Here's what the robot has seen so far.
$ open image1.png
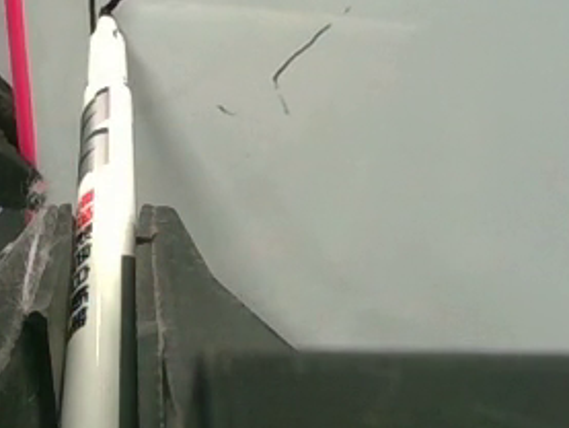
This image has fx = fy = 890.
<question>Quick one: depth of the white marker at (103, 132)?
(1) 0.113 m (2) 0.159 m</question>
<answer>2</answer>
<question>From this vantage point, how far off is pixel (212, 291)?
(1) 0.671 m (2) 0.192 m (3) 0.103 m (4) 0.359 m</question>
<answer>3</answer>
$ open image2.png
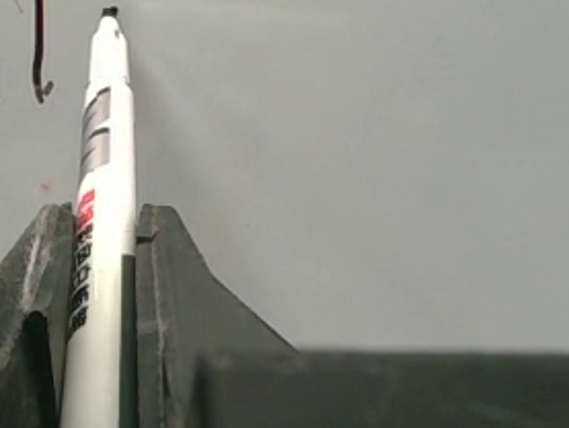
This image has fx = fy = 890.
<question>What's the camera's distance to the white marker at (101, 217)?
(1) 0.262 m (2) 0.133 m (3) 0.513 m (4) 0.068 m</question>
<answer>2</answer>
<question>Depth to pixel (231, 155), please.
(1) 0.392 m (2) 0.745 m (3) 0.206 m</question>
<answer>3</answer>
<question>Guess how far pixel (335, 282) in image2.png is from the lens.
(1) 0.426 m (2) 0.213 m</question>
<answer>2</answer>
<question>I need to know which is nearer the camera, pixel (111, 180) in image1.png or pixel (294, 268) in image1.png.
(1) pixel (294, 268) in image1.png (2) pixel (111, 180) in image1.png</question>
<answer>2</answer>
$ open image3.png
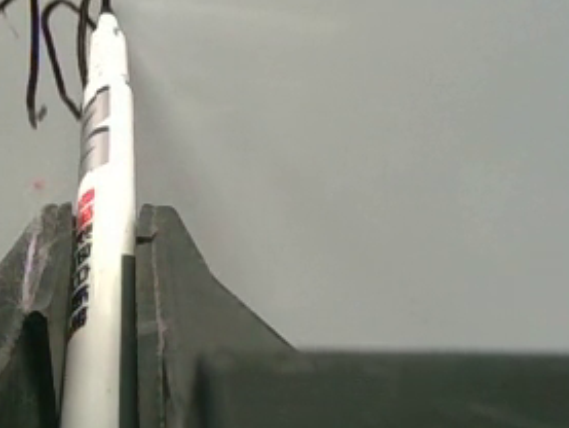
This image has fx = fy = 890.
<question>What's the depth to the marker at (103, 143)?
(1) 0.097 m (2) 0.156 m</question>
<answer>2</answer>
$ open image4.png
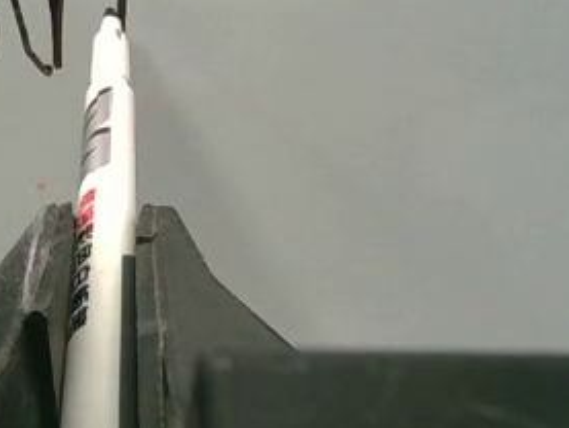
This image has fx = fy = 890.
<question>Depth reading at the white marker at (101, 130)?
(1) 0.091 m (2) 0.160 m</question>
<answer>2</answer>
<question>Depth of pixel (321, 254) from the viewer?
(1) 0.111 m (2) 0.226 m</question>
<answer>2</answer>
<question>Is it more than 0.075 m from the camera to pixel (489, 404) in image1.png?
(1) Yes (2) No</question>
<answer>2</answer>
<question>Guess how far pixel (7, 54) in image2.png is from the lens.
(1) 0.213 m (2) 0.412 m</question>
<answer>1</answer>
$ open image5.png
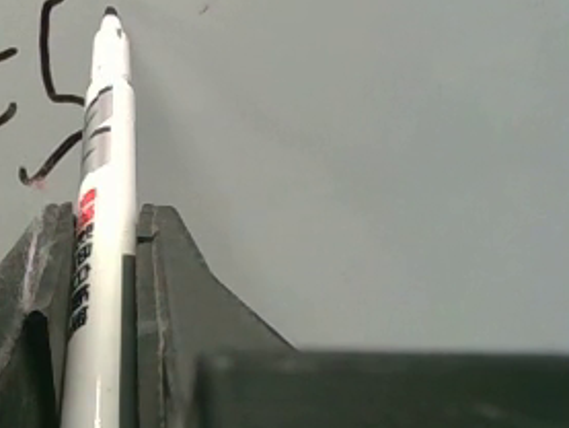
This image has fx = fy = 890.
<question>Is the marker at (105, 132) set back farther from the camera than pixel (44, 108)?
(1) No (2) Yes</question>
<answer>1</answer>
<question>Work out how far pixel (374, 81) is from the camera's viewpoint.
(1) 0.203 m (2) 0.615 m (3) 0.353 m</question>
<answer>1</answer>
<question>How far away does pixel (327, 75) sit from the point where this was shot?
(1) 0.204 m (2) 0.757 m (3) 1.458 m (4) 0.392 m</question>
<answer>1</answer>
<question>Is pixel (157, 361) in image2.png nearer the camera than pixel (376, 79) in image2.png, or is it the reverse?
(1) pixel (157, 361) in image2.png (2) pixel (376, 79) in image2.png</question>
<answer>1</answer>
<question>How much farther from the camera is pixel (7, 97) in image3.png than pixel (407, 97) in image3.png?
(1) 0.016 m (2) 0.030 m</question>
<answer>2</answer>
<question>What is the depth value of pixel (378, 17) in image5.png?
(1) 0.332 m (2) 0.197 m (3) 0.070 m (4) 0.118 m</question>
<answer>2</answer>
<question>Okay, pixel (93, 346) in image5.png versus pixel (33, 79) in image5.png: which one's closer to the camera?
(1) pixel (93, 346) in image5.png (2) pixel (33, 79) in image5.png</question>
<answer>1</answer>
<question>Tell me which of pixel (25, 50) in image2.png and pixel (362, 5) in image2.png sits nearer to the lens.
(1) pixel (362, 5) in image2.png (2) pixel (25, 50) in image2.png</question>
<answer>1</answer>
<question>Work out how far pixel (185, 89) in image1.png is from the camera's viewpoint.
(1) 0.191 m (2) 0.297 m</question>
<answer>1</answer>
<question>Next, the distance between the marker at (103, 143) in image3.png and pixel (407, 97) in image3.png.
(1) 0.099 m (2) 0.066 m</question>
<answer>2</answer>
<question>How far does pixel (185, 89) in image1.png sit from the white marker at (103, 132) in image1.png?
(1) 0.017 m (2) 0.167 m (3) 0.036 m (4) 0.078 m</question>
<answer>3</answer>
